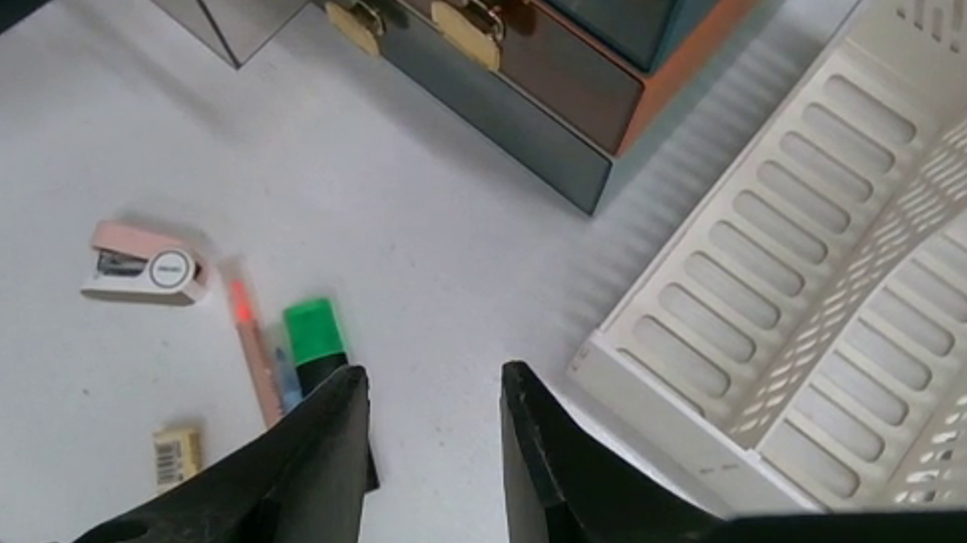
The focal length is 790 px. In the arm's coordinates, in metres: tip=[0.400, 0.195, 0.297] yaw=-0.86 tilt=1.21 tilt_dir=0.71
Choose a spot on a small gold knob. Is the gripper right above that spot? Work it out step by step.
Small gold knob: at (472, 24)
Spot straight below the gripper: (455, 493)
Gap right in the image ≈ 0.010 m
Gap up in the image ≈ 0.179 m
Image right, in the arm's axes = (cos(yaw), sin(yaw)) = (cos(-0.86), sin(-0.86)) = (0.652, -0.758)
Image up, in the arm's axes = (-sin(yaw), cos(yaw)) = (0.758, 0.652)
Move = gap right * image right + gap up * image up = 0.010 * (0.652, -0.758) + 0.179 * (0.758, 0.652) = (0.142, 0.109) m
Target = tip + move = (0.400, 0.195) + (0.142, 0.109) = (0.542, 0.304) m
Distance to move = sqrt(0.142^2 + 0.109^2) = 0.179 m
Lined up (within 0.02 m)? 0.179 >= 0.02, so no
